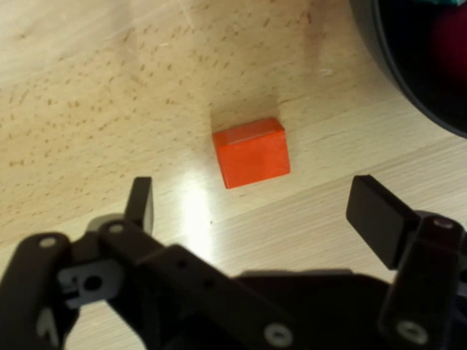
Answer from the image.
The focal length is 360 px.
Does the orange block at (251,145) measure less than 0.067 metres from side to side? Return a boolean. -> True
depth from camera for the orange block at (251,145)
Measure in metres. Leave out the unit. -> 0.186
